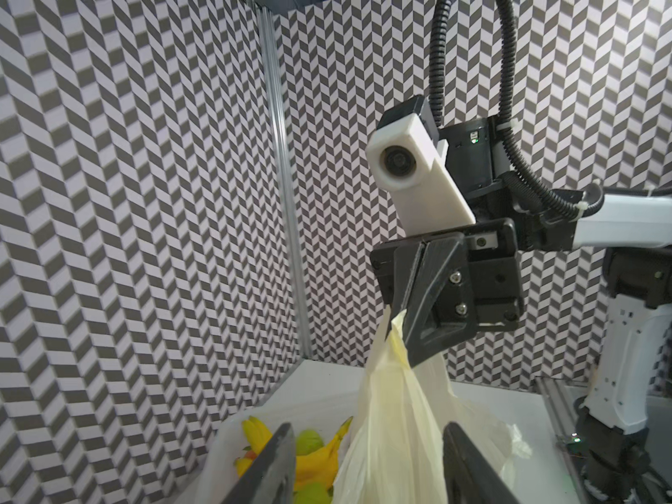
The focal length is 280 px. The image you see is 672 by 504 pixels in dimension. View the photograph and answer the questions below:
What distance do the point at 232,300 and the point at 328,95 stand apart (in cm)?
55.5

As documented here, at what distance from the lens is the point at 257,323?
2.559ft

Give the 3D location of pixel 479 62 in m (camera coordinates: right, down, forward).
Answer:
(0.324, -0.395, 0.635)

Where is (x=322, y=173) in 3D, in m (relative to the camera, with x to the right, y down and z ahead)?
(-0.030, -0.205, 0.834)

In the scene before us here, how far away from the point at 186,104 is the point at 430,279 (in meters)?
0.630

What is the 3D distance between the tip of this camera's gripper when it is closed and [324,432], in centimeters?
57.9

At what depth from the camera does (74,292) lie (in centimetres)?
44.4

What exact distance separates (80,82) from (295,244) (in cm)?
54.9

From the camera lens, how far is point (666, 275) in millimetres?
305

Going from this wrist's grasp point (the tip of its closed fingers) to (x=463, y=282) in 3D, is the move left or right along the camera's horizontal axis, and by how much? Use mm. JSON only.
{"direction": "right", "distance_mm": 74}

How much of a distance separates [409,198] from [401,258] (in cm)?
4.1

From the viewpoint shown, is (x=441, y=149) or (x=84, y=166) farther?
(x=84, y=166)

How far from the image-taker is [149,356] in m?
0.531

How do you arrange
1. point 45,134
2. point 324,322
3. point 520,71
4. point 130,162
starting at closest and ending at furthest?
point 45,134 → point 130,162 → point 520,71 → point 324,322

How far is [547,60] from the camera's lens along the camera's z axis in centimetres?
58.3

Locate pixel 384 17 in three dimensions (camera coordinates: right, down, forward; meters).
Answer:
(0.120, -0.514, 0.698)

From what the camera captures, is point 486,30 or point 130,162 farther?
point 486,30

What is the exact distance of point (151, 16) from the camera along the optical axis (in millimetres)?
550

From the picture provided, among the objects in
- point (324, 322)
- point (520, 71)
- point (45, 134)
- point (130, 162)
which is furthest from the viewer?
point (324, 322)

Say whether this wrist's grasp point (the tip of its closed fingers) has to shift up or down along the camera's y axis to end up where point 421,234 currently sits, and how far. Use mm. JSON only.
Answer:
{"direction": "up", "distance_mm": 69}

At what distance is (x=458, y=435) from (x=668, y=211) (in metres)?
0.403

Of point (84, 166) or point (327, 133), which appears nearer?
point (84, 166)

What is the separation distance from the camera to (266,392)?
800 millimetres

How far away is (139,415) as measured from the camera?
20.11 inches

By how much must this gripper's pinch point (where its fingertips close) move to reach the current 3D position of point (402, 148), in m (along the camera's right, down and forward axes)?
(0.031, -0.113, 0.074)

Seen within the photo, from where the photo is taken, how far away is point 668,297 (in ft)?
1.022

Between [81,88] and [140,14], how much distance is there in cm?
17.2
